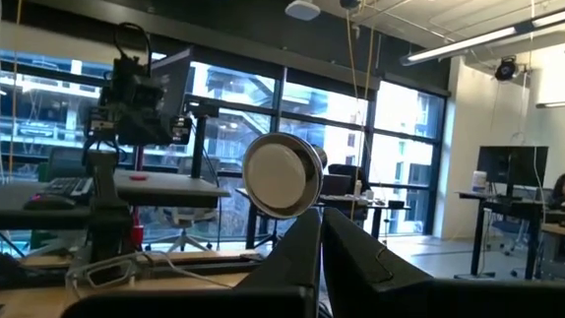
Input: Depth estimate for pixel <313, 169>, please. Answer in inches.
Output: Estimated at 17.6 in.
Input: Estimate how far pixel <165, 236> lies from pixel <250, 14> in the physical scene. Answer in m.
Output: Straight line: 2.609 m.
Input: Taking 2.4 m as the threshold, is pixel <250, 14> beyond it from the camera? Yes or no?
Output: Yes.
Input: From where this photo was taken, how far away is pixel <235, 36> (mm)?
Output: Roughly 3621 mm from the viewpoint.
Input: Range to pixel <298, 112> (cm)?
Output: Close to 415.1 cm.
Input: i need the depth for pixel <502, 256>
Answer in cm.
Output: About 377.1 cm.
